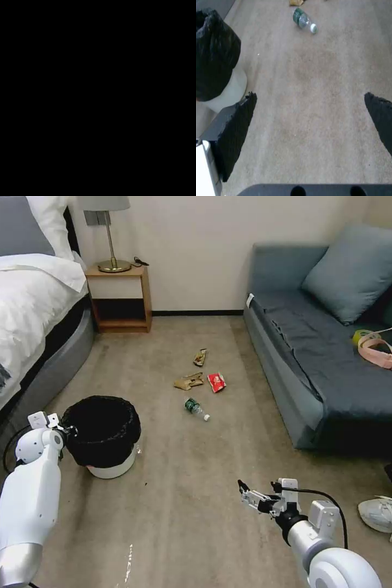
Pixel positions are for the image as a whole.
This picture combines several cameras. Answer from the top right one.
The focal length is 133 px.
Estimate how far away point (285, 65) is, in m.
0.648
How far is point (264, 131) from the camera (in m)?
0.520
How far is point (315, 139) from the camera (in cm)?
44.5
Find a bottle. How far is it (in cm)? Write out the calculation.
Pixel: (303, 20)
Edges: (294, 12), (315, 33)
Span in the image = √((315 - 294)² + (33 - 12)²) = 30 px
Real span ≈ 15.2 cm
Depth = focal length × real span / span in the image = 133 × 15.2 / 30 = 67.4 cm
